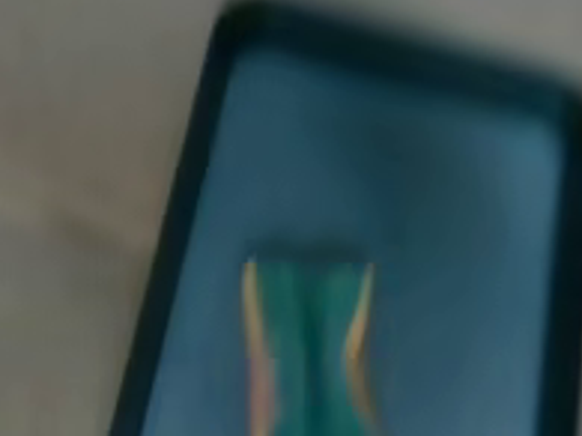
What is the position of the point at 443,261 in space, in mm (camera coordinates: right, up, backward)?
(74, -21, -465)

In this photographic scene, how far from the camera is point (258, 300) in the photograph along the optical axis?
1.452 feet

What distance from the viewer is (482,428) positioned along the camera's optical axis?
1.425 feet

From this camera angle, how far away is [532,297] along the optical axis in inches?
18.17

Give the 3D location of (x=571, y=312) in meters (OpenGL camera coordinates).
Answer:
(0.135, -0.045, -0.454)

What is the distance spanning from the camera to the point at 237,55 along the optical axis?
494 mm

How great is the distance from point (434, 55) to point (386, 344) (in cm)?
15.1

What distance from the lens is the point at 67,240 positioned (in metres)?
0.45

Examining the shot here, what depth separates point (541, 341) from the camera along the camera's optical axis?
45.2 centimetres

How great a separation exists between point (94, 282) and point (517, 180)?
20.7cm

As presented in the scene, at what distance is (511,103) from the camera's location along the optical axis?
0.50 metres

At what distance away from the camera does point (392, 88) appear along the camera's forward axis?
0.50 m

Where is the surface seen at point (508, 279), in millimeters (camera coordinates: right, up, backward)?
(106, -29, -465)

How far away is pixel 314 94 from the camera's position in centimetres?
49.4

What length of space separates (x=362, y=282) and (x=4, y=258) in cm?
15.2

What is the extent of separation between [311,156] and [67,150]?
0.11 metres
